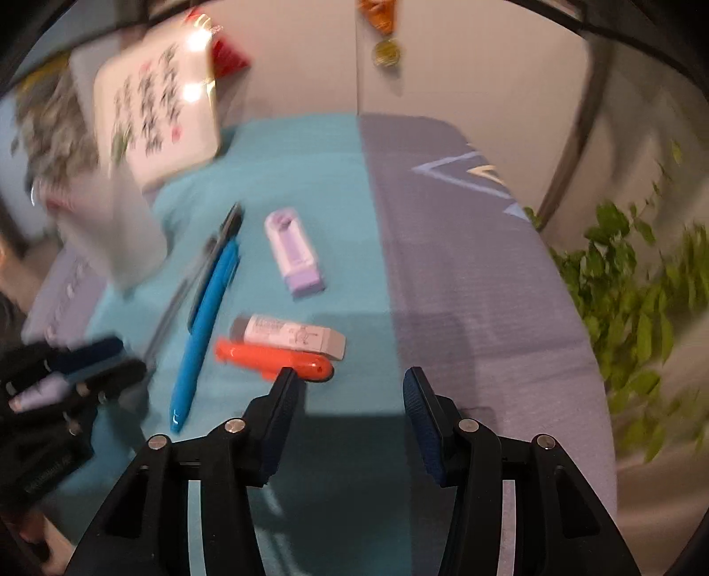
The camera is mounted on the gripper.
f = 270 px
closest to cam between point (125, 266) and the stubby orange marker seen at (270, 359)?
=> The stubby orange marker seen at (270, 359).
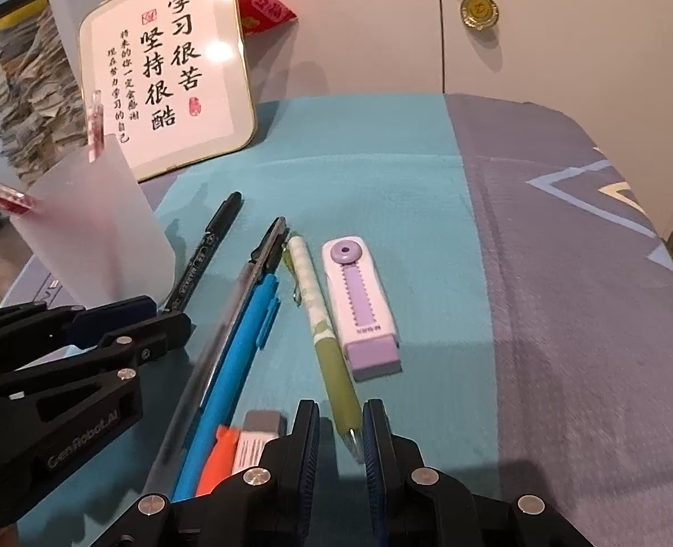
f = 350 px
closest to cam between the framed calligraphy sign seen at (171, 68) and the green pen seen at (322, 329)?
=> The green pen.
